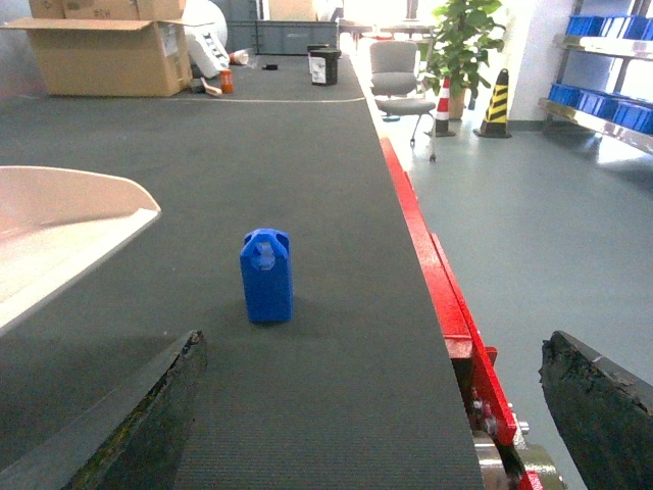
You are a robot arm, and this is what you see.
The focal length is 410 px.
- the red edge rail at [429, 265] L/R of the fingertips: right
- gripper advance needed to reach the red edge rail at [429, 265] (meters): 0.374
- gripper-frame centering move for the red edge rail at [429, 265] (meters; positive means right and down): (0.107, 0.210)
